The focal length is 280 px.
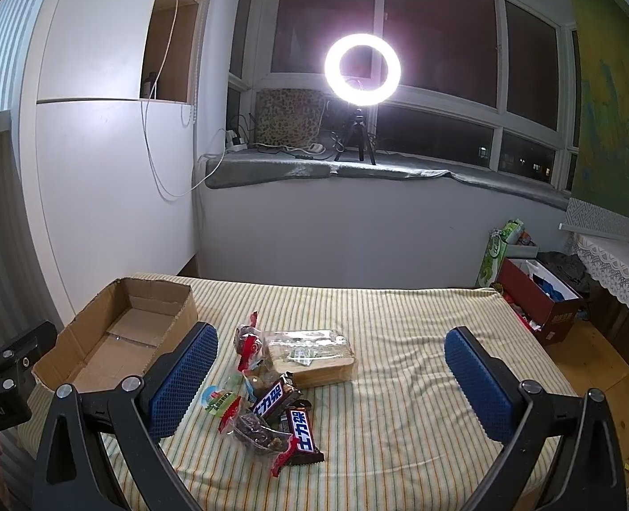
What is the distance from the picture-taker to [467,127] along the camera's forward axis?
4.500 feet

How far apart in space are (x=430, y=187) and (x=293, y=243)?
493mm

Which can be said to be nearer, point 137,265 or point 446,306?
point 446,306

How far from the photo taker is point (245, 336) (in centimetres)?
32.4

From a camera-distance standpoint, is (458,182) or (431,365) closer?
(431,365)

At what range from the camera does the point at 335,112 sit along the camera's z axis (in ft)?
4.36

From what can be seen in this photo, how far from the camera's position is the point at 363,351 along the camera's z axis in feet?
1.22

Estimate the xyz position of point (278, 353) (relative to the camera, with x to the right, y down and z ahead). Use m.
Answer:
(-0.044, 0.119, 0.316)

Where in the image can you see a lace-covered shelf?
(626, 268)

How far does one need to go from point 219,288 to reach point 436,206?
722 mm

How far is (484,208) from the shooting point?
2.771 ft

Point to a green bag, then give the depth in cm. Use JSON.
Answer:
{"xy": [501, 251], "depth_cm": 82.0}

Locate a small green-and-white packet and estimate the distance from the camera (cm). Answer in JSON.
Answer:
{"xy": [218, 400], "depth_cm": 25.9}

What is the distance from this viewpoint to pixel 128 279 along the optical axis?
391 mm

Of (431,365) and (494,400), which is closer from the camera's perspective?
(494,400)

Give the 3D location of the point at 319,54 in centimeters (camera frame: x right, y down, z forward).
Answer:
(1.4, -111.4, 123.2)

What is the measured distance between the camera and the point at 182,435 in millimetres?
224

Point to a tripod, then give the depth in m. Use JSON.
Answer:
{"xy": [359, 124], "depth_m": 0.845}

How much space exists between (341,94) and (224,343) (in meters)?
0.80

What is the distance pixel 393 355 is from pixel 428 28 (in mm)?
1767

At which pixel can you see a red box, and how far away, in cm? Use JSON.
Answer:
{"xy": [546, 300], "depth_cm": 57.7}

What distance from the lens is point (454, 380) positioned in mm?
305
